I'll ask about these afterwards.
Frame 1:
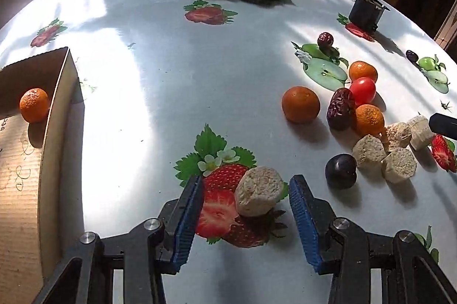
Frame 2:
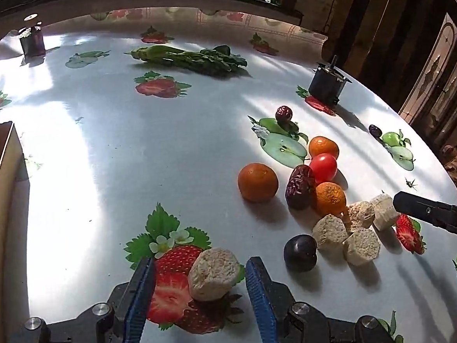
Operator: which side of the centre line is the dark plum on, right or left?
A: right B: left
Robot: A
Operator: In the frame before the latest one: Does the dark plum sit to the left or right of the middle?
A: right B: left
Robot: A
